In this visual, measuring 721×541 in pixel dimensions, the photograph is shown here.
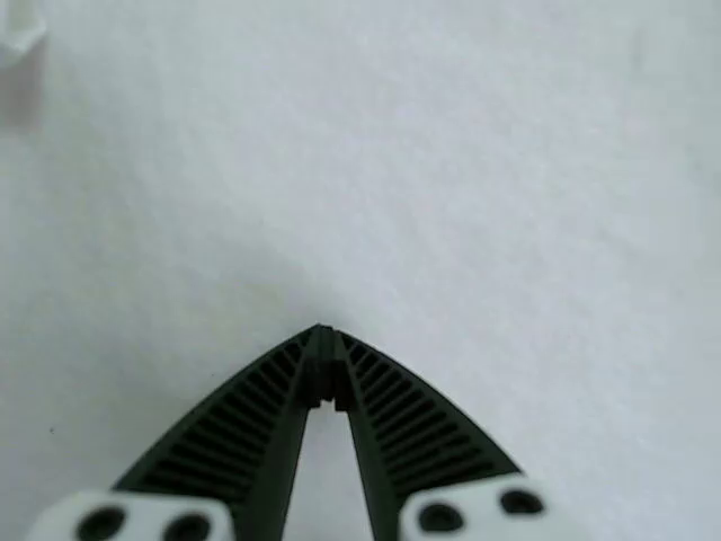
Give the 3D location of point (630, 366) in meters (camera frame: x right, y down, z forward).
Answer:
(0.062, 0.022, 0.118)

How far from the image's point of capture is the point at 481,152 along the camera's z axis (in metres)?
0.113

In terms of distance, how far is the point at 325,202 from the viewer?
119mm

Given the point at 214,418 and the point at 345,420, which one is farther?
the point at 345,420

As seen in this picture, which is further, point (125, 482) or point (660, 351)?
point (660, 351)

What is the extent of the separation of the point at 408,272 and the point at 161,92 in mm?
71

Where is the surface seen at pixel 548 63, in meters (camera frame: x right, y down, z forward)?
(0.039, -0.043, 0.108)

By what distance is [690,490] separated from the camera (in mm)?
122

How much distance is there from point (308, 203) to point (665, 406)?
0.315 ft

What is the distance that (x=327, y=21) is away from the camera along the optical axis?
11.1cm

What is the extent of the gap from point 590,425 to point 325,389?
2.53 inches

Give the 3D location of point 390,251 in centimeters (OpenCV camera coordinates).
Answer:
(0.7, -0.4, 11.9)

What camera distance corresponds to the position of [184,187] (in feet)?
0.399

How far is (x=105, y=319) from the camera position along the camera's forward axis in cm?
13.1

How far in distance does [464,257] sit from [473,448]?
0.046 m

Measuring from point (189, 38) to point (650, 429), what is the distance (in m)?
0.140

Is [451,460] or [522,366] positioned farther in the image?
[522,366]

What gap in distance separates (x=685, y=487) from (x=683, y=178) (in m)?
0.074

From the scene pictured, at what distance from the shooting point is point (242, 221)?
0.122m

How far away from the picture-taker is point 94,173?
124 millimetres

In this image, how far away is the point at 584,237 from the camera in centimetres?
11.4
